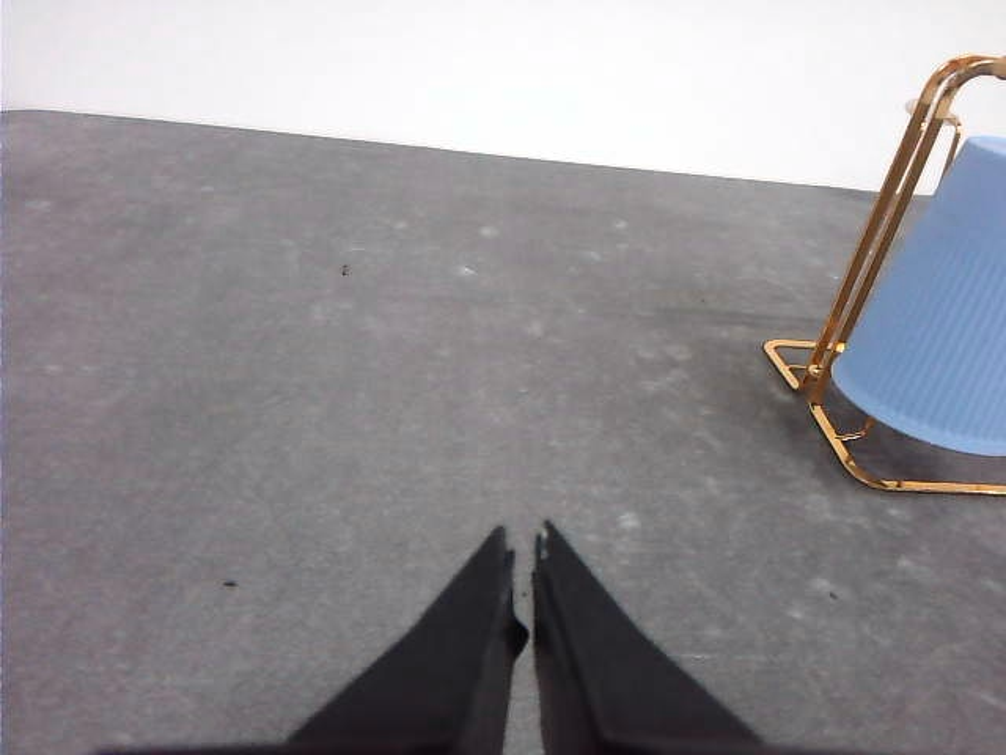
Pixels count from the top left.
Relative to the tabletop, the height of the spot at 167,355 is 0.0 cm.
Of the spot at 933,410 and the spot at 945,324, the spot at 933,410 is lower.
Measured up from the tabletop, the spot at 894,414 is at 4.6 cm.
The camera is 20.6 cm above the tabletop.
